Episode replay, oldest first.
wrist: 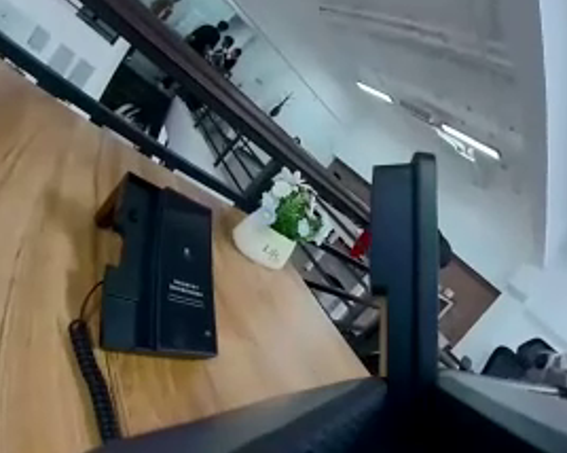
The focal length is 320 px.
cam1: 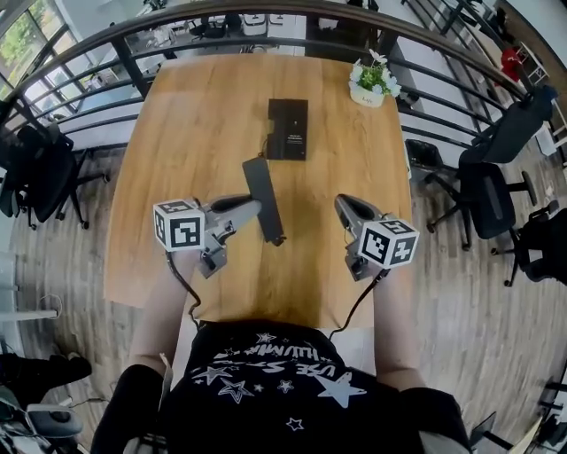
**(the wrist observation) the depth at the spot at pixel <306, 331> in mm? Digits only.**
575

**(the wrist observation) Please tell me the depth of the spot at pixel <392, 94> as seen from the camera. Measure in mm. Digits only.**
4992

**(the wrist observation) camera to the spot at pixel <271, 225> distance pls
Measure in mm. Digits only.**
657

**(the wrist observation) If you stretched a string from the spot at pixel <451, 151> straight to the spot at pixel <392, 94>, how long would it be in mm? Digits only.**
1469

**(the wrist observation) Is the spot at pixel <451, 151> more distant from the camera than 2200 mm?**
yes

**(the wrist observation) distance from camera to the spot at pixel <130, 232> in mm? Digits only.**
344

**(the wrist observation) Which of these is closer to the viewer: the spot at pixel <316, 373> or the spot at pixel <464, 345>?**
spot at pixel <316, 373>

